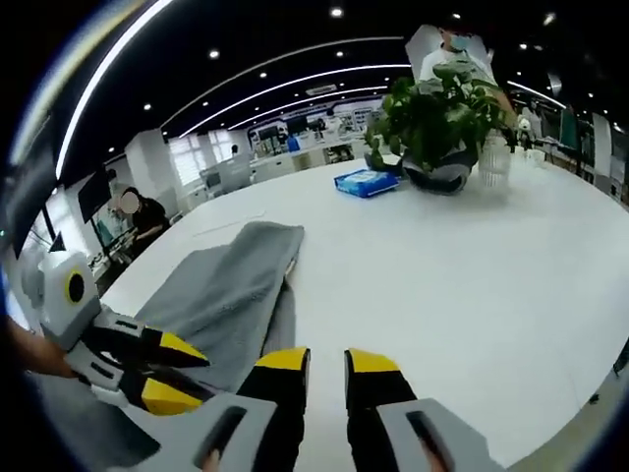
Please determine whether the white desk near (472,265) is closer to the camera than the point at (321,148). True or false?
true

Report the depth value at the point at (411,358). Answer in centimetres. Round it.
~15cm

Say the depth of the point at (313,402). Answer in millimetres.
~135mm

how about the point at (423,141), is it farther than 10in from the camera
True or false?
true

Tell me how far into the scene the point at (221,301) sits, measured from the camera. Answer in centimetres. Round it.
~27cm

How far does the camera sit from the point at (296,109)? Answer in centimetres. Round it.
~538cm

